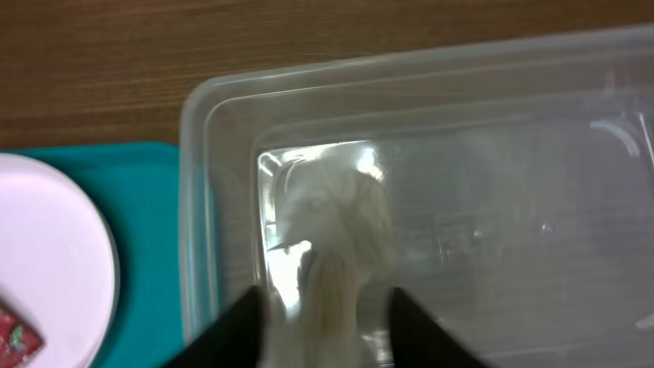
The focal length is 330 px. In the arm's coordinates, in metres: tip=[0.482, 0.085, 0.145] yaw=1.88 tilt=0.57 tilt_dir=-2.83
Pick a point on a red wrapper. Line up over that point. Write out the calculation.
Red wrapper: at (21, 341)
Where the gripper would land: (325, 259)
Gap right in the image ≈ -0.207 m
Gap up in the image ≈ -0.056 m
Image right, in the arm's axes = (cos(yaw), sin(yaw)) = (cos(1.88), sin(1.88)) = (-0.304, 0.953)
Image up, in the arm's axes = (-sin(yaw), cos(yaw)) = (-0.953, -0.304)
Move = gap right × image right + gap up × image up = -0.207 × (-0.304, 0.953) + (-0.056) × (-0.953, -0.304) = (0.116, -0.180) m
New position = tip + move = (0.482, 0.085) + (0.116, -0.180) = (0.598, -0.095) m
Distance to move = √(0.116² + (-0.180)²) = 0.214 m
Lined up before moving (within 0.02 m)? 0.214 ≥ 0.02, so no
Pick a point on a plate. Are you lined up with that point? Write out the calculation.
Plate: at (57, 249)
Where the gripper would land: (325, 259)
Gap right in the image ≈ -0.193 m
Gap up in the image ≈ 0.005 m
Image right, in the arm's axes = (cos(yaw), sin(yaw)) = (cos(1.88), sin(1.88)) = (-0.304, 0.953)
Image up, in the arm's axes = (-sin(yaw), cos(yaw)) = (-0.953, -0.304)
Move = gap right × image right + gap up × image up = -0.193 × (-0.304, 0.953) + 0.005 × (-0.953, -0.304) = (0.054, -0.185) m
New position = tip + move = (0.482, 0.085) + (0.054, -0.185) = (0.536, -0.100) m
Distance to move = √(0.054² + (-0.185)²) = 0.193 m
Lined up (within 0.02 m)? 0.193 ≥ 0.02, so no
